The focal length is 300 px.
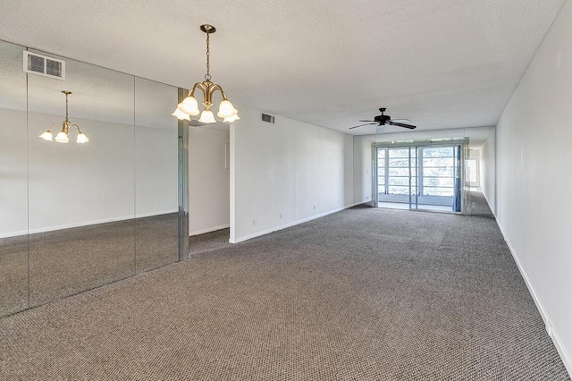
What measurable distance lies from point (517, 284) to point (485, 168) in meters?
11.3

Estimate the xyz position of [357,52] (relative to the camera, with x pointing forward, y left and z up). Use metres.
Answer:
(3.28, -0.80, 1.53)

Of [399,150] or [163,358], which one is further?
[399,150]

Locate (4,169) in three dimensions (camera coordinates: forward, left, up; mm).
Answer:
(3148, 3002, 224)

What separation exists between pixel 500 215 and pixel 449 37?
18.6 ft

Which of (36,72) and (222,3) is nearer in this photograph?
(222,3)

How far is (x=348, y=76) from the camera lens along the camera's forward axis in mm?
4152

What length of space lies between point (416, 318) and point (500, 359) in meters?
0.72

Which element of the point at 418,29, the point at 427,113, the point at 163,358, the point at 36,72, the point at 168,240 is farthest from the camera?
the point at 427,113

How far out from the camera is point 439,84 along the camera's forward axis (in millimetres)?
4574

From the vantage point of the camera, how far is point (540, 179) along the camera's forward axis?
9.97ft

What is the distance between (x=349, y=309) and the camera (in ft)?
9.93

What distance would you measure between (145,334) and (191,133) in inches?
178

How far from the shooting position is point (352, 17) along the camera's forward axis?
2.53 meters

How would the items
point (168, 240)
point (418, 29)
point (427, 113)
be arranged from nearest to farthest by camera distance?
point (418, 29) < point (168, 240) < point (427, 113)

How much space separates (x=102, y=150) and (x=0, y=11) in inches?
72.9

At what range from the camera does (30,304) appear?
3.19 metres

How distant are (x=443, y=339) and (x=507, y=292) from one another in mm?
1549

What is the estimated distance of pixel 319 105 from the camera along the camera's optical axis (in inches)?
236

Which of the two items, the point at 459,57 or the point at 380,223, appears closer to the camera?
the point at 459,57

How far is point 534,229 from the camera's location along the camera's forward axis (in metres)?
3.32

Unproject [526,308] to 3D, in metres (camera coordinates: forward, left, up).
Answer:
(3.04, -2.48, -1.21)

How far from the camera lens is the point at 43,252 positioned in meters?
3.65
